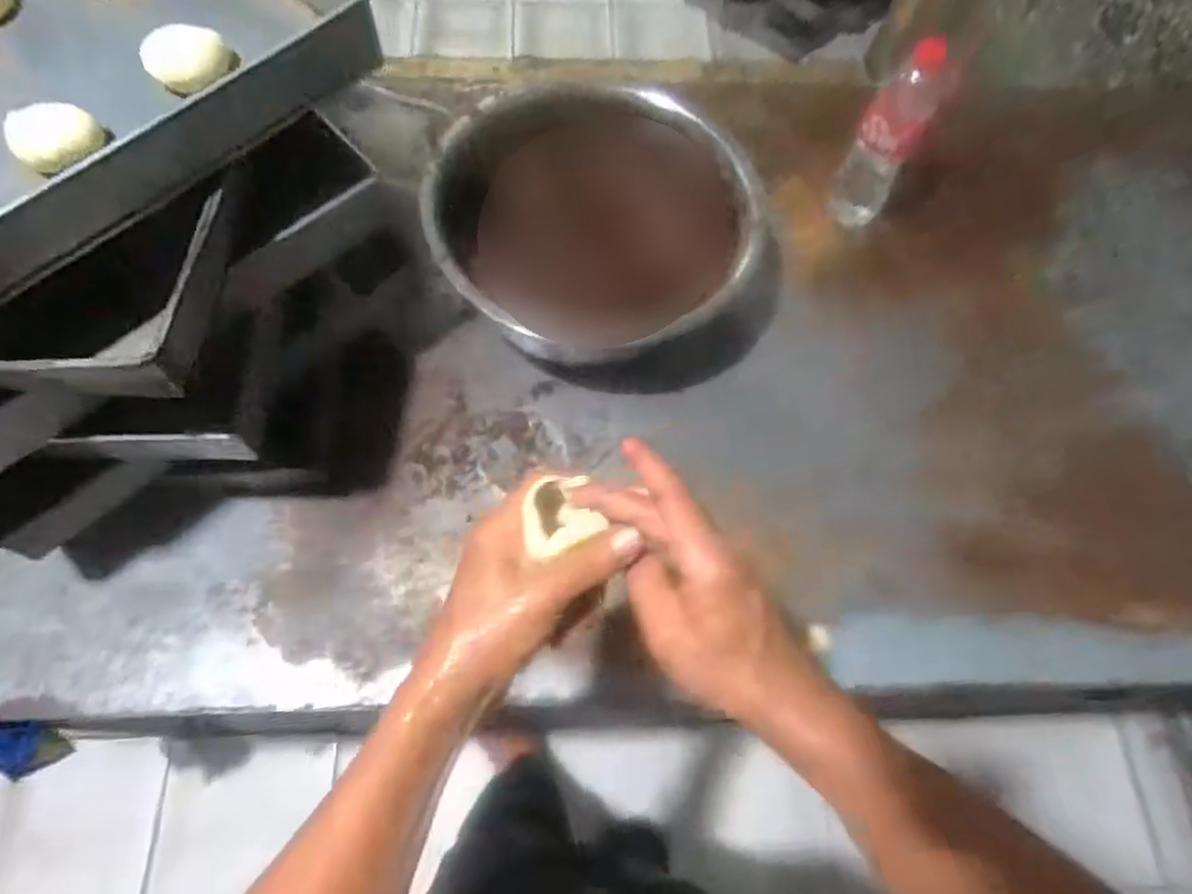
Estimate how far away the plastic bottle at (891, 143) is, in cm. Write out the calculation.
Edges: (944, 35), (839, 224)
Actual span ≈ 24.8 cm
Span in pixels = √((944 - 839)² + (224 - 35)²) = 216 px
Focal length ≈ 690 px
Distance = focal length × actual span / span in pixels = 690 × 24.8 / 216 = 79.2 cm
